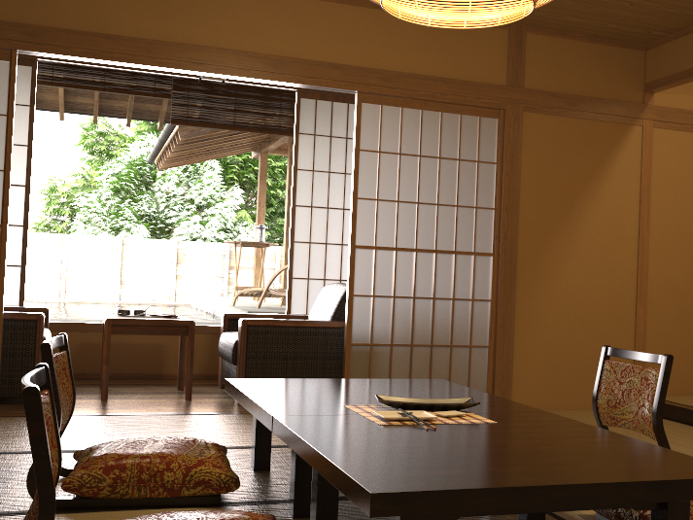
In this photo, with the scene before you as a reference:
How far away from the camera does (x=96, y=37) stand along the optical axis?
4.79 m

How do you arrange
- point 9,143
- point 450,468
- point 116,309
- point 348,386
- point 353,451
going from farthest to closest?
1. point 116,309
2. point 9,143
3. point 348,386
4. point 353,451
5. point 450,468

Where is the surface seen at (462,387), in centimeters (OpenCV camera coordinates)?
(50, 54, 366)

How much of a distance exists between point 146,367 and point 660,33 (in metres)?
4.32

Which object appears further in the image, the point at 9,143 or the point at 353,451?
the point at 9,143

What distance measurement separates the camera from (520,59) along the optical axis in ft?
18.1

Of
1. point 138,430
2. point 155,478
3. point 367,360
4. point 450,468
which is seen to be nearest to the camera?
point 450,468

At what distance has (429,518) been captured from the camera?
195 cm

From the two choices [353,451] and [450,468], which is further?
[353,451]

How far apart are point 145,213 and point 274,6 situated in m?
12.3

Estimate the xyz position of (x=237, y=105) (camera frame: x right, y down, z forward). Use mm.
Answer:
(-843, -1203, 6773)

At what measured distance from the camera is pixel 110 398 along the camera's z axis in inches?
213

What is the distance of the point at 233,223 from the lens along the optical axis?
18781 millimetres

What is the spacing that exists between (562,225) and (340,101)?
7.38 ft

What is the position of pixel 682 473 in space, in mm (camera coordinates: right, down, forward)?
(819, 521, 2053)

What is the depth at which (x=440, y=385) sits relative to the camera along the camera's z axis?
12.2 feet

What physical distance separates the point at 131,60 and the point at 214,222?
1296 centimetres

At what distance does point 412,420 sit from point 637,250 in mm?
3581

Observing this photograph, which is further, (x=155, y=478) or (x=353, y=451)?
(x=155, y=478)

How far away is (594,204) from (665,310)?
92 centimetres

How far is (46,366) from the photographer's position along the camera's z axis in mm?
2243

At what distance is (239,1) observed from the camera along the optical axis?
5024 millimetres

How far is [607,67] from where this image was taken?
18.8 ft
